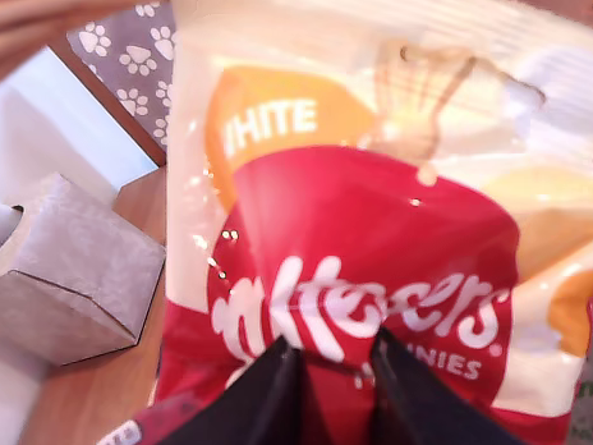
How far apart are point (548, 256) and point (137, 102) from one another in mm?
554

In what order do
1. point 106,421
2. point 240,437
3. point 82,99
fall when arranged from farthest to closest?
point 82,99 → point 106,421 → point 240,437

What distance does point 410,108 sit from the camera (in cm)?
12.2

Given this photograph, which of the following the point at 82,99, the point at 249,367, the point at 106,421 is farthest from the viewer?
the point at 82,99

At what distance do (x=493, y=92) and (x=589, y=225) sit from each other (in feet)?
0.114

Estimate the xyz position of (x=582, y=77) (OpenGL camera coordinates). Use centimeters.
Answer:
(6.0, 3.0, -11.9)

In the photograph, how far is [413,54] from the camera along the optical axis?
122 millimetres

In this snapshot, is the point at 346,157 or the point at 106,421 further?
the point at 106,421

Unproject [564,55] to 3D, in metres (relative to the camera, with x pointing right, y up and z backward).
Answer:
(0.056, 0.035, -0.121)

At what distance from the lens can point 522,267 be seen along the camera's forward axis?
123 mm

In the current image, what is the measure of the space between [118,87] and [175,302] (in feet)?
1.692

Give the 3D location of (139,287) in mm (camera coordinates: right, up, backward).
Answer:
(-134, -55, -502)

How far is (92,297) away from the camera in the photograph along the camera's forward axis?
46.1cm

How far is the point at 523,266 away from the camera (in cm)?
12.3

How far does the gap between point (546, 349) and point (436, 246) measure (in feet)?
0.098

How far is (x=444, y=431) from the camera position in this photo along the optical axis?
8.4 centimetres

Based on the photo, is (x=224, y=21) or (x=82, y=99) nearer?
(x=224, y=21)

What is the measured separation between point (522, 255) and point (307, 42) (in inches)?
2.54

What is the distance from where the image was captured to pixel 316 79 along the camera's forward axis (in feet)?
0.409

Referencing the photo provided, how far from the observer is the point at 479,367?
0.382 feet

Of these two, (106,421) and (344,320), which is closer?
(344,320)

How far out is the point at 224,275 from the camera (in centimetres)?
13.1

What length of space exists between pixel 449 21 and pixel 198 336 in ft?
0.295
